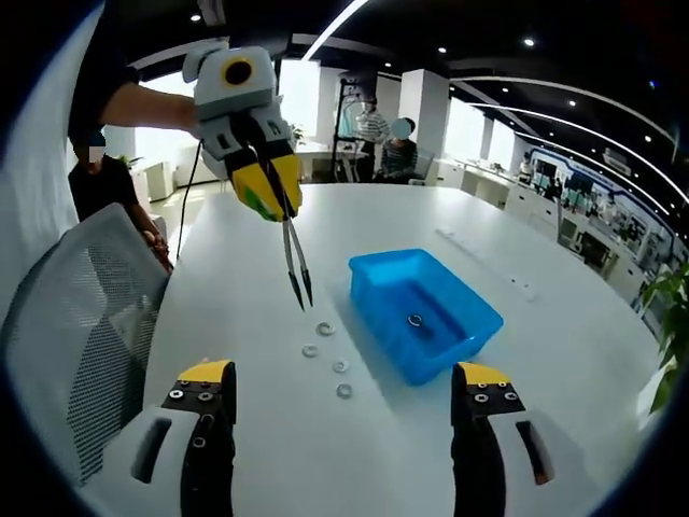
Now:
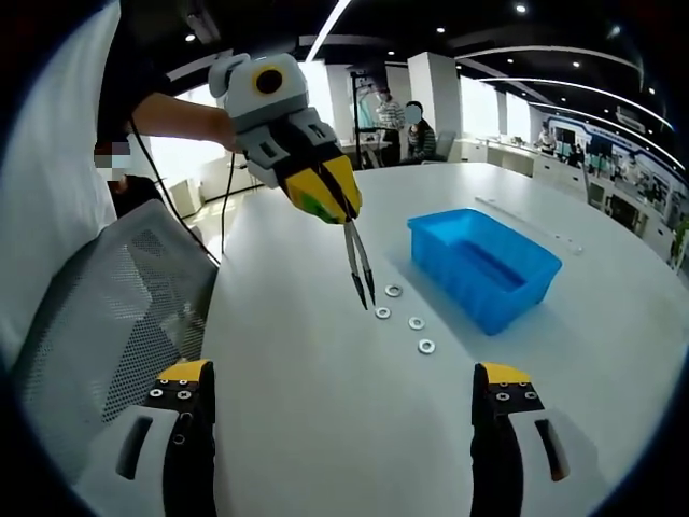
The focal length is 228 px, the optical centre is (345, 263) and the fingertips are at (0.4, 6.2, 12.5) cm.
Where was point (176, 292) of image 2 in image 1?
[130, 298]
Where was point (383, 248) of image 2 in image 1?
[326, 280]
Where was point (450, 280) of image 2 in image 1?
[381, 327]
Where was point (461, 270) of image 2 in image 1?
[392, 321]
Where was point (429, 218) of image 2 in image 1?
[373, 257]
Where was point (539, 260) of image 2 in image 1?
[482, 315]
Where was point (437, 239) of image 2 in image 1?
[374, 285]
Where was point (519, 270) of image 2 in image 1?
[462, 322]
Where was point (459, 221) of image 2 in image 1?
[406, 261]
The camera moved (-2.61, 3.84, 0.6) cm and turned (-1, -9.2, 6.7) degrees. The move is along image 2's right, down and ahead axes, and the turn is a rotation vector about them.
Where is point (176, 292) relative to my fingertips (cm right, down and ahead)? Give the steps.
Same point in image 1: (130, 298)
Lens distortion: too large to triangulate
Depth ≈ 22.6 cm
Right of the camera ≈ -21.3 cm
Down from the camera ≈ 3.6 cm
From the fingertips = (right, down, depth) - fingertips = (-21.3, 3.6, 22.6) - (0.4, 6.2, 12.5) = (-21.7, -2.6, 10.1) cm
Between the fingers? no
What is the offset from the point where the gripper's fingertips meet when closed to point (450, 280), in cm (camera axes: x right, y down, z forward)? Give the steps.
Same point in image 1: (381, 327)
Lens distortion: small
With the camera's turn undone = (381, 327) rotated by (1, 9.2, -6.7) degrees = (427, 318)
Shift in y = 318 - 280 = 38 px
Pixels from centre = 318 - 263 = 55 px
Depth = (focal length · move down - pixels from centre · move ahead) / shift = (228 · 3.84 - 55 · 0.6) / 38 = (875.52 - 33) / 38 = 842.52 / 38 = 22.2 cm
Right of the camera ≈ 11.0 cm
Down from the camera ≈ 1.8 cm
From the fingertips = (right, down, depth) - fingertips = (11.0, 1.8, 22.2) - (0.4, 6.2, 12.5) = (10.6, -4.4, 9.7) cm
Between the fingers? no
